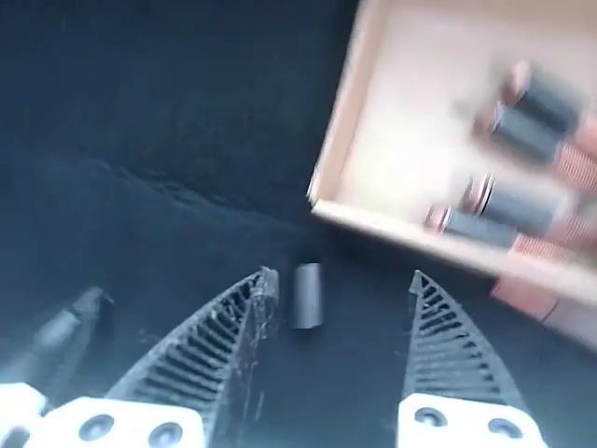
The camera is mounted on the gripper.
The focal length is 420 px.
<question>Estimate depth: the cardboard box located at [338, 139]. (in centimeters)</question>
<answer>About 24.1 cm</answer>
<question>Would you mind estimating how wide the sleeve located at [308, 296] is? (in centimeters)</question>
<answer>About 1.7 cm</answer>
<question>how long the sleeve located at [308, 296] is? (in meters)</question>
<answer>About 0.038 m</answer>
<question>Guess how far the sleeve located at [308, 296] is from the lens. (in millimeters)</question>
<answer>About 248 mm</answer>
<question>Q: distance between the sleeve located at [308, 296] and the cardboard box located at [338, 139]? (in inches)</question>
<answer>About 3.6 in</answer>
